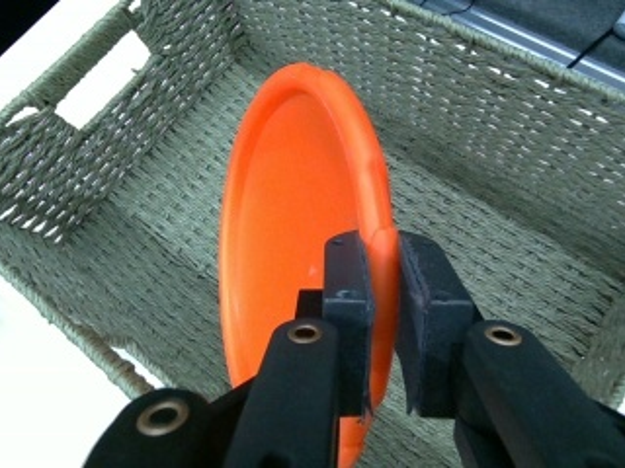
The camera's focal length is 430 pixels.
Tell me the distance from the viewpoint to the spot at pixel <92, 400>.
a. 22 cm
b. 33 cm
b
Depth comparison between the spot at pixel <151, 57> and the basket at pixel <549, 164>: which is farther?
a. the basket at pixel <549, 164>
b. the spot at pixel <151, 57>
b
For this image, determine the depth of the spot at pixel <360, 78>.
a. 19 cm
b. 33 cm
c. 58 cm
b
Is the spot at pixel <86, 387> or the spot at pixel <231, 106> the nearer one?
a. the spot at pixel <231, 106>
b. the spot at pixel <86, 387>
b
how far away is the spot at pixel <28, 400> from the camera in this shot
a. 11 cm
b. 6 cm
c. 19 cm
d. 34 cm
d
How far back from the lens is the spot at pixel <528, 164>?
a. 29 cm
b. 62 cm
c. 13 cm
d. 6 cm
a
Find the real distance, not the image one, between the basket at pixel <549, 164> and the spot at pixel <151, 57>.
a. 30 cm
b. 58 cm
a
